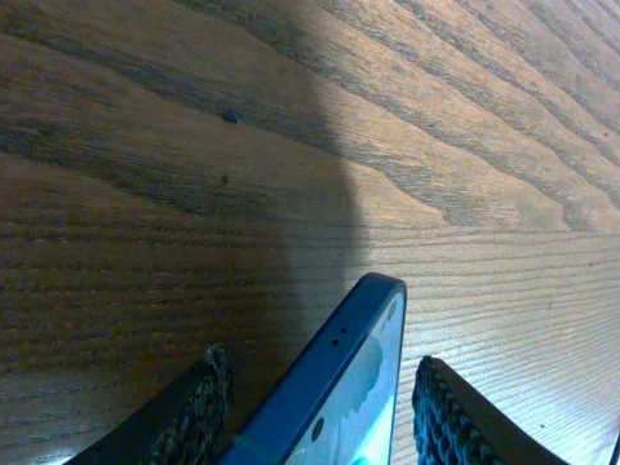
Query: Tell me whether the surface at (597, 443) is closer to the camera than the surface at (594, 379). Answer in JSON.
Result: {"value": false}
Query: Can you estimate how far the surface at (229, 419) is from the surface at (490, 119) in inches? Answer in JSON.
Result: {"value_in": 4.5}
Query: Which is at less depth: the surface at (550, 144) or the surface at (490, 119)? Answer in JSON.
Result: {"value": "surface at (490, 119)"}
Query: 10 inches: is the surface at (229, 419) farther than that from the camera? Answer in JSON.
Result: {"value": false}
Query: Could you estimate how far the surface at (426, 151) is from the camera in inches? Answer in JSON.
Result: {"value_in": 4.7}
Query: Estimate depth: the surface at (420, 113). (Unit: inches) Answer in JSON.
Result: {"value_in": 4.5}
